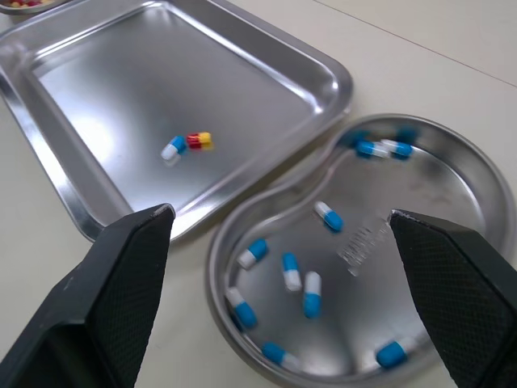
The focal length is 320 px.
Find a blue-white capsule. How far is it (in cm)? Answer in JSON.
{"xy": [255, 252], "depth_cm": 18.1}
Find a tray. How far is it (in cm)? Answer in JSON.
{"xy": [447, 181], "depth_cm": 20.2}
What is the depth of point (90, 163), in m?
0.238
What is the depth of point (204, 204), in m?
0.190
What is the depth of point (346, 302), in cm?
17.1
